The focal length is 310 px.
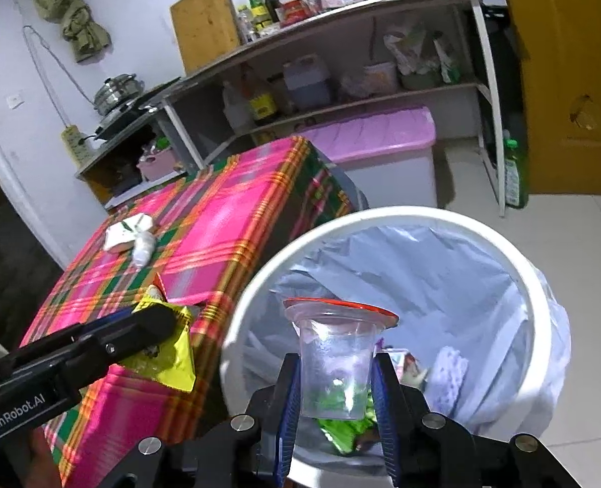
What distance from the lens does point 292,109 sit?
1194 millimetres

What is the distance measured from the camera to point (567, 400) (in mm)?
397

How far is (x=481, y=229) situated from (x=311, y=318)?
0.608ft

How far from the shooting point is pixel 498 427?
114mm

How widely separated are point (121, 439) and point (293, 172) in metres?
0.369

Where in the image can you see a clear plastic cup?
[337,360]

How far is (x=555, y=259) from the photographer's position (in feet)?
2.161

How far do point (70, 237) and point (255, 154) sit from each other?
132.3 centimetres

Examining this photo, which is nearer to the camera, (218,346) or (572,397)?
(218,346)

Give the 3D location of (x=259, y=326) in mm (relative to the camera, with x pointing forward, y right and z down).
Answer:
(265, -37, 72)

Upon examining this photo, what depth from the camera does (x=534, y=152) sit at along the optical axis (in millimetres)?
769

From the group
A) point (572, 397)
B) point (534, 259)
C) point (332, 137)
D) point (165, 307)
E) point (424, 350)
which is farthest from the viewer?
point (332, 137)

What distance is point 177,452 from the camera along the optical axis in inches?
2.54

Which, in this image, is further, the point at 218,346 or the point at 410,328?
the point at 410,328

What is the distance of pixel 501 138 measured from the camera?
706 mm

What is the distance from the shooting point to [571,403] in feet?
1.277

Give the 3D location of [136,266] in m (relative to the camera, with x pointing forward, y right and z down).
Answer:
(0.375, -0.221, 0.024)

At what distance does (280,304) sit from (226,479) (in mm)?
236
